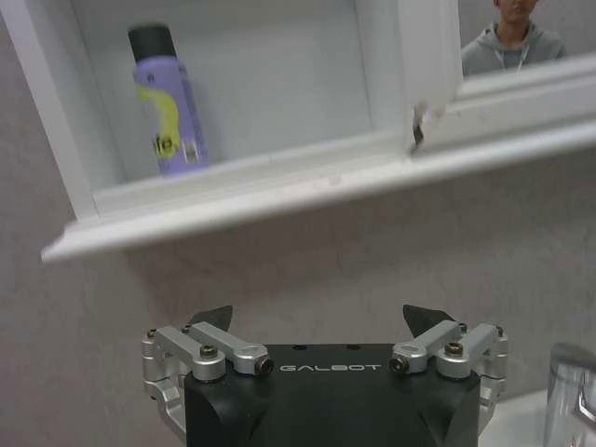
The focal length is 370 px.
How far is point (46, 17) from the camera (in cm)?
28.1
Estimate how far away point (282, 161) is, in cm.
30.4
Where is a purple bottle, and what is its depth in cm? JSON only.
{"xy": [164, 92], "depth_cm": 30.2}
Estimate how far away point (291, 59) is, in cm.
37.6
